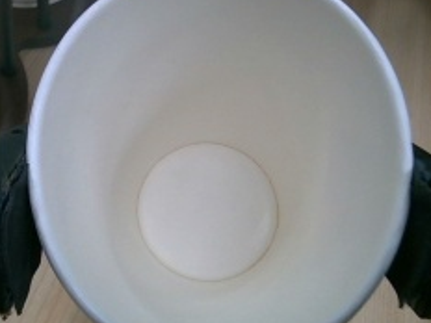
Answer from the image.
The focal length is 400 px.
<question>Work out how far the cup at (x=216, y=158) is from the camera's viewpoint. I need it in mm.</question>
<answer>It's 124 mm away.</answer>
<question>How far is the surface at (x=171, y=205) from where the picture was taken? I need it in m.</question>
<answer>About 0.12 m.</answer>
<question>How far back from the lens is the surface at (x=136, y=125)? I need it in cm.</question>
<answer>Around 10 cm.</answer>
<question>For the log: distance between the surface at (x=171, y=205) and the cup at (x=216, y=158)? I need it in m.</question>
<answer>Roughly 0.02 m in a straight line.</answer>
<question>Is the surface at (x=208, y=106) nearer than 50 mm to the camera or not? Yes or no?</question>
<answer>No.</answer>
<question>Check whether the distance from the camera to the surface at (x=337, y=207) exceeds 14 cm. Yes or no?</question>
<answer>No.</answer>
